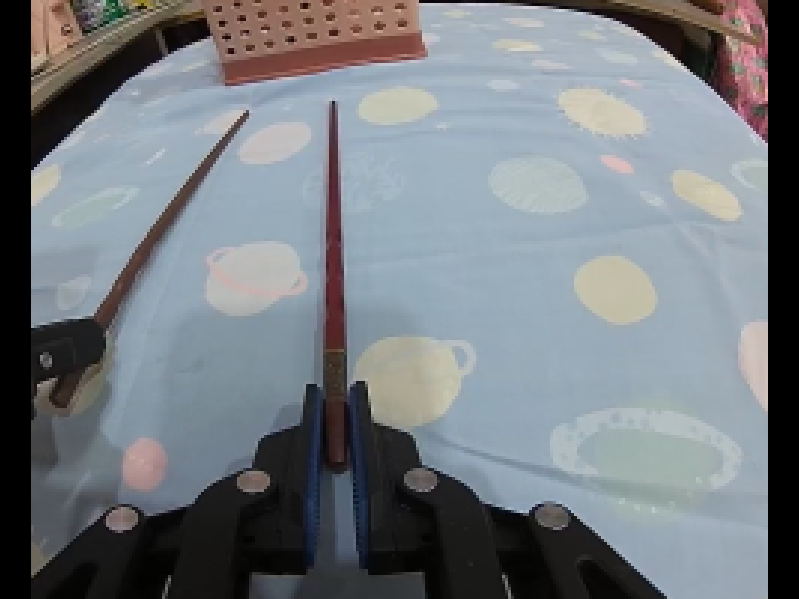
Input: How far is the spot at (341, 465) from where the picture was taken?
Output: ~11.5 cm
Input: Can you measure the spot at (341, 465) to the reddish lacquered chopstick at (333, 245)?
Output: ~9.1 cm
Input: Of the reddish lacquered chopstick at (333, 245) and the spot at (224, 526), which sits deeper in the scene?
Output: The reddish lacquered chopstick at (333, 245)
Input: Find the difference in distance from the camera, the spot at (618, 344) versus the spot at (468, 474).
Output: ~2.2 cm
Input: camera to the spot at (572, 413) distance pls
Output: ~12.3 cm
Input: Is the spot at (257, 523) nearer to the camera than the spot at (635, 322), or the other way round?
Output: The spot at (257, 523)
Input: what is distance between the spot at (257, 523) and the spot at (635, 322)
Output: ~14.0 cm
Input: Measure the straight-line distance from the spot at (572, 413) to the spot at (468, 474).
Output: ~3.9 cm
